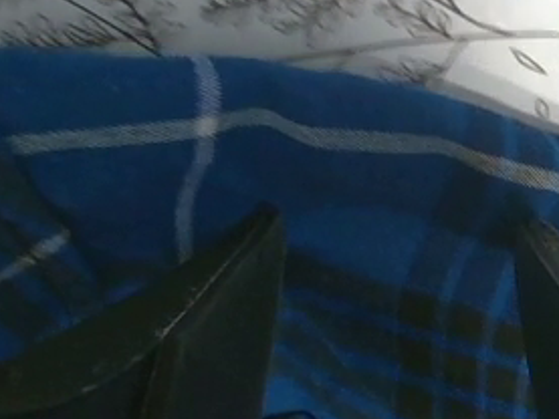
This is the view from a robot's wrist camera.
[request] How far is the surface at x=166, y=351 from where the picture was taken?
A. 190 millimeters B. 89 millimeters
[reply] B
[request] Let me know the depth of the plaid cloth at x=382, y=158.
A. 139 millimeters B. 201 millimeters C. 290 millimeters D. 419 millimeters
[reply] A
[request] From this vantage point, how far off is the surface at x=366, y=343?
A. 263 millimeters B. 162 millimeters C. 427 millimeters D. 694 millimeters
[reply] B
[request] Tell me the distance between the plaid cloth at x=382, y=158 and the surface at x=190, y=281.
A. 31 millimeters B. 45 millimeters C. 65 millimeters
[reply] B
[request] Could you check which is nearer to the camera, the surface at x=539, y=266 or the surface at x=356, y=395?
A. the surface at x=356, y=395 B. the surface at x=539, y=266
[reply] B
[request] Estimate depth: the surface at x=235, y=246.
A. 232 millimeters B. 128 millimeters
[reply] B
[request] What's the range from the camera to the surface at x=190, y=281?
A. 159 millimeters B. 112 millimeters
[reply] B
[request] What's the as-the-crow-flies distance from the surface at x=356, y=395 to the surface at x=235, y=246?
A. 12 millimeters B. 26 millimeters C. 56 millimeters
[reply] C
